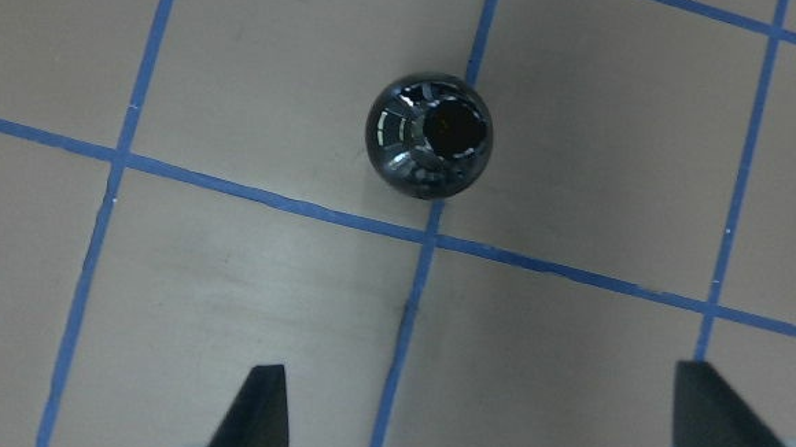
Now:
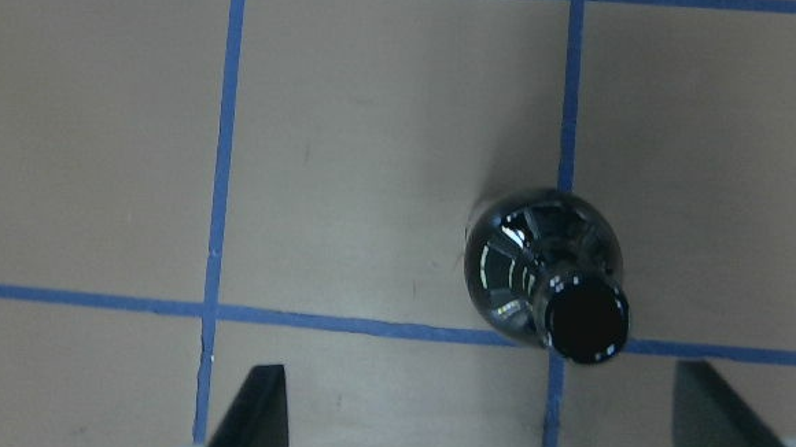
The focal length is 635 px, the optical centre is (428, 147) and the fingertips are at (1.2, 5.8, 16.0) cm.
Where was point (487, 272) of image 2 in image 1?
[385, 132]
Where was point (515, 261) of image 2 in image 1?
[406, 118]
